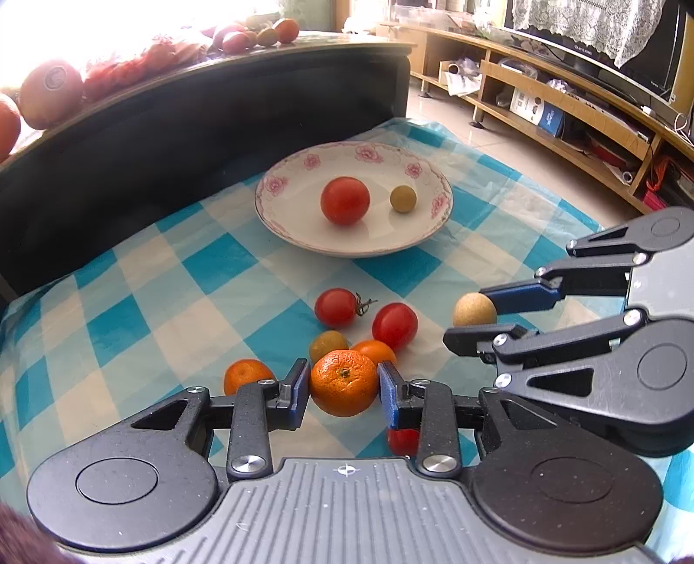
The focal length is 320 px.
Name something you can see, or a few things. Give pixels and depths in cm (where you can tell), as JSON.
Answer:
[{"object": "long wooden TV shelf", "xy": [563, 109], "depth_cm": 72.7}, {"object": "small tan-green round fruit", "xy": [403, 199], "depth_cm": 27.6}, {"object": "dark cabinet", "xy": [195, 130], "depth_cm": 27.4}, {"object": "small greenish-yellow fruit", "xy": [329, 345]}, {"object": "large red tomato", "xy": [345, 199], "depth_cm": 25.7}, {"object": "small mandarin", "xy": [246, 375]}]

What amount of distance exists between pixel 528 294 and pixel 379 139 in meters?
0.32

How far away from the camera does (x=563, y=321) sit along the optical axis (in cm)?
22.1

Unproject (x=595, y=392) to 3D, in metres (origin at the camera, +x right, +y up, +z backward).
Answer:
(0.073, -0.029, -0.071)

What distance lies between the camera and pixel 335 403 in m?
0.13

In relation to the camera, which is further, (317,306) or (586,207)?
(586,207)

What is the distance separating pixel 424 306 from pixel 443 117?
126.2 centimetres

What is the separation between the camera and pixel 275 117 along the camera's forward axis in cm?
31.9

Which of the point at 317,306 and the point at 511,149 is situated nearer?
the point at 317,306

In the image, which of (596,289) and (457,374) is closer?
(596,289)

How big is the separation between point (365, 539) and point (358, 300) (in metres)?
0.18

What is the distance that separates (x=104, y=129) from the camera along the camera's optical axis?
216mm

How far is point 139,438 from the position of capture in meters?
0.06

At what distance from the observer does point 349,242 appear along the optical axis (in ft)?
0.88

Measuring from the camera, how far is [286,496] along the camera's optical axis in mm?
53

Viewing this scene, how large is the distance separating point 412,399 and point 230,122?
0.32 metres

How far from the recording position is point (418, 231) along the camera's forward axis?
26.5 centimetres

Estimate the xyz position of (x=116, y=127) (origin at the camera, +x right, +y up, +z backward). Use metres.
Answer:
(-0.220, 0.158, -0.223)
